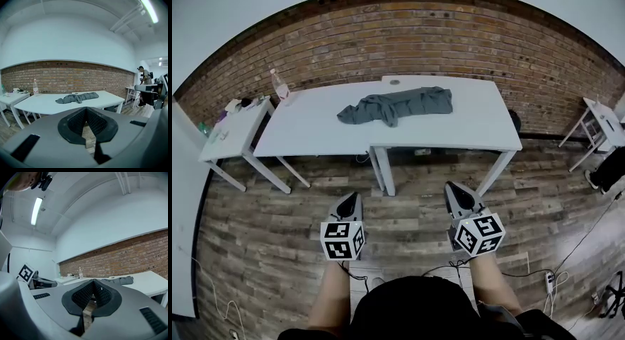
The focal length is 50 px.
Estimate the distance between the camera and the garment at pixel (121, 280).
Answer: 0.46 m.
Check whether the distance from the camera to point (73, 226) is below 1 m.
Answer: No.
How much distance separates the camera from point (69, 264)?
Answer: 2.05 m.
